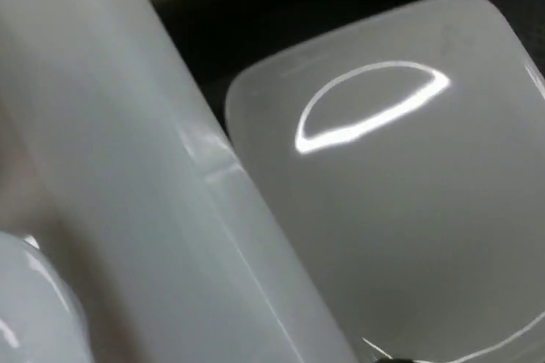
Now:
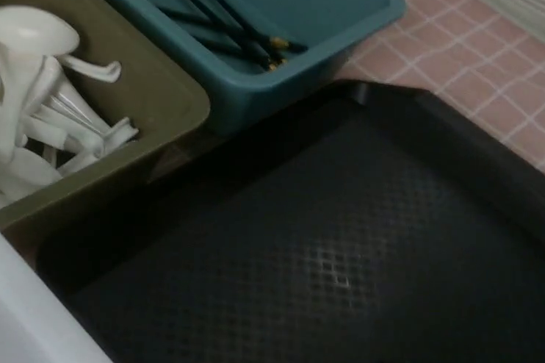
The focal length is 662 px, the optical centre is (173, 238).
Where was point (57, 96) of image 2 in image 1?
out of view
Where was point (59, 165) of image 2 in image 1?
out of view
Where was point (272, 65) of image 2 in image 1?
out of view
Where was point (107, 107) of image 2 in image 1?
out of view
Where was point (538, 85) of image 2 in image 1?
out of view
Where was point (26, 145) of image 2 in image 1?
out of view
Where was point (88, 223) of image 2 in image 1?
[203, 11]
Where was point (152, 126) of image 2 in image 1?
out of view
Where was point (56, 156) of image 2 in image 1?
out of view
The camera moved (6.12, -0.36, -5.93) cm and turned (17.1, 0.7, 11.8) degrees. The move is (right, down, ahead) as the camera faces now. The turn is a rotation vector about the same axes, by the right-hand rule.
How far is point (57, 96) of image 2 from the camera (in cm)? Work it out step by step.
Match in image 1: out of view, so can't triangulate
Estimated depth ≈ 52.3 cm
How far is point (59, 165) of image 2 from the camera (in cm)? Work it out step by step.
Match in image 1: out of view, so can't triangulate
Estimated depth ≈ 50.0 cm
